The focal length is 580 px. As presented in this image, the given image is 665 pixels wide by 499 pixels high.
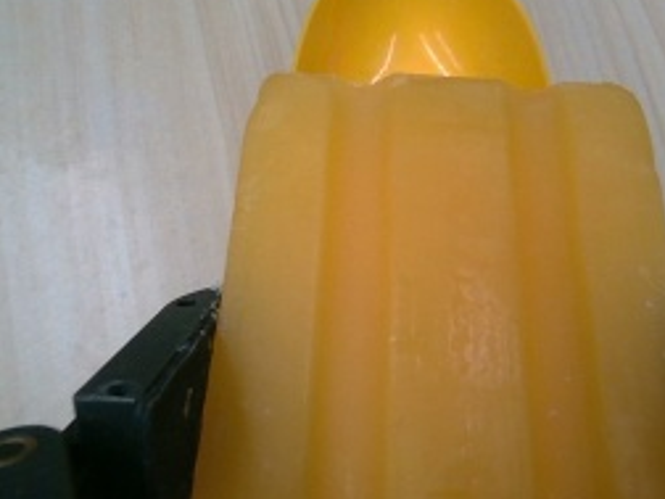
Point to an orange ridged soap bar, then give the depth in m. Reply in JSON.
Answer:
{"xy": [447, 344], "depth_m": 0.077}

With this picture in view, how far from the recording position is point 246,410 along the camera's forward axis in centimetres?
7.7

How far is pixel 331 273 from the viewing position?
0.270 feet

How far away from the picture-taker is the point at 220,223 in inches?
8.42

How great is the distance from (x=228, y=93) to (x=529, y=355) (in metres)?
0.18

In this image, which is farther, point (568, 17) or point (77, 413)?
point (568, 17)

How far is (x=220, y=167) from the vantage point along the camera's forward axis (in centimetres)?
22.0

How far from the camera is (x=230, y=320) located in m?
0.08

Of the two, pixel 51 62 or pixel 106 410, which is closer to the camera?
pixel 106 410

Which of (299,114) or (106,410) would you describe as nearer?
(106,410)

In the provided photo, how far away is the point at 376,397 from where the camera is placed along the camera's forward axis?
7.5 centimetres

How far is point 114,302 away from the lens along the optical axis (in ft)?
0.68

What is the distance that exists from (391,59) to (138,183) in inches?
4.00

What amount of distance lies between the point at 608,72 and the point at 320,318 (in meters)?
0.21

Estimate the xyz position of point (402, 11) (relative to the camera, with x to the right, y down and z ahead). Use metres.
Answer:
(0.023, -0.077, 0.189)

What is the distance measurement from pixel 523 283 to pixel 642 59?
7.98 inches

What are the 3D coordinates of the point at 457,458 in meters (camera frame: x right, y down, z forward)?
(0.016, 0.027, 0.071)

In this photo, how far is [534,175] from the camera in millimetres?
86
